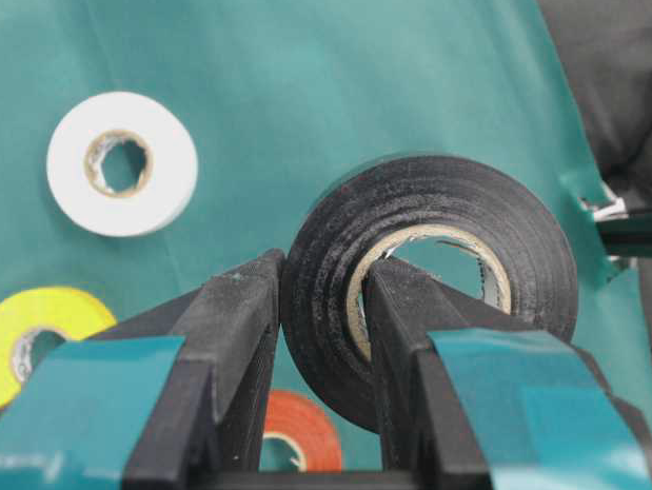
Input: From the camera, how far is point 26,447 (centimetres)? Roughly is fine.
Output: Roughly 7 cm.
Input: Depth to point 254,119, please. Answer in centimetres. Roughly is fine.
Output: Around 38 cm.
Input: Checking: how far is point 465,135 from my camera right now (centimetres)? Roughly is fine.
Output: About 38 cm.
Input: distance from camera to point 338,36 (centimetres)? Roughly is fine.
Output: 38 cm.
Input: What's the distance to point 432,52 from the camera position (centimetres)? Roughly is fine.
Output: Maybe 38 cm.
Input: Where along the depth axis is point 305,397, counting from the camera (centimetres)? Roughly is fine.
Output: Somewhere near 37 cm.
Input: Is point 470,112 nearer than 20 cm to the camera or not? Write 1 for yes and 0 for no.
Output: 0
